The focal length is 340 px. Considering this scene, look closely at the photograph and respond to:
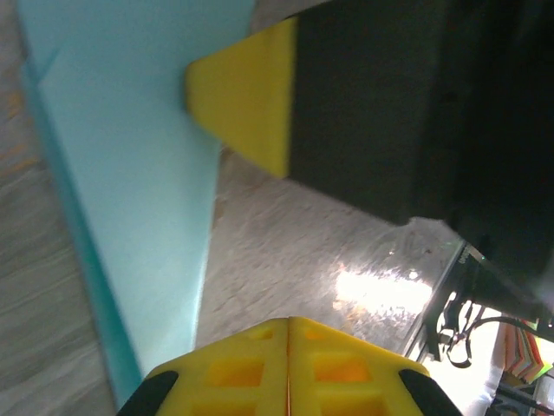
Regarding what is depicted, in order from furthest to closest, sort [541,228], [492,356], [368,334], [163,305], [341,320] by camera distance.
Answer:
1. [492,356]
2. [368,334]
3. [341,320]
4. [163,305]
5. [541,228]

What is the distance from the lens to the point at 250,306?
0.138 meters

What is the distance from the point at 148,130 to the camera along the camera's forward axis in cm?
9.6

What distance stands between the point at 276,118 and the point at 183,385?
5.7cm

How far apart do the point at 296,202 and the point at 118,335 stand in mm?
83

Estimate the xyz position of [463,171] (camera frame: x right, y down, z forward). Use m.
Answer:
(0.049, -0.010, 0.088)

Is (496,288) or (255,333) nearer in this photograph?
(255,333)

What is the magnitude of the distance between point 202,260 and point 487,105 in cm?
9.4

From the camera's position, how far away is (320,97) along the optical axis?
0.246 ft

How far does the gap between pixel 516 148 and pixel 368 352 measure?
53mm

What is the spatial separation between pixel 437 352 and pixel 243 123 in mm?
329

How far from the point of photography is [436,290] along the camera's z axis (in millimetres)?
310

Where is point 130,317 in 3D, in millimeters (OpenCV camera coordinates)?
(-44, 33, 102)

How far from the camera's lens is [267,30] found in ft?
0.236

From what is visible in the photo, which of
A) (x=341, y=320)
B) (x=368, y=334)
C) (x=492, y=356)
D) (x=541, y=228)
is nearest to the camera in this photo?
(x=541, y=228)

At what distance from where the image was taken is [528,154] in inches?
2.68

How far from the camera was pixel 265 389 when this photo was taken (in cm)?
5.8

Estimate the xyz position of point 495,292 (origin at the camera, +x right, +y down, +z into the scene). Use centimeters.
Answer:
(21.5, 8.3, 32.8)

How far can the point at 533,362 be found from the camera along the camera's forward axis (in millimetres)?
626

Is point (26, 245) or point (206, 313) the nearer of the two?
point (26, 245)

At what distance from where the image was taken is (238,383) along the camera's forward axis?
0.071 metres

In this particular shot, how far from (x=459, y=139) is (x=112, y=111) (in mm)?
89
